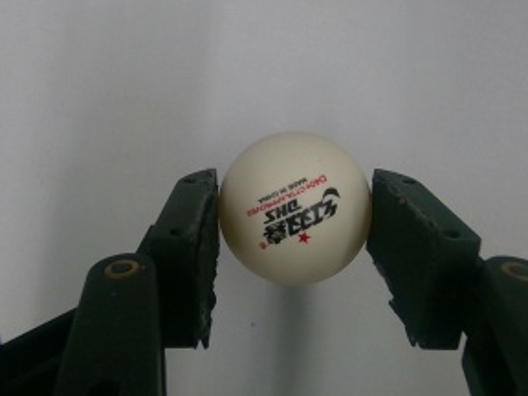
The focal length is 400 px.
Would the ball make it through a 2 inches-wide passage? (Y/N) Y
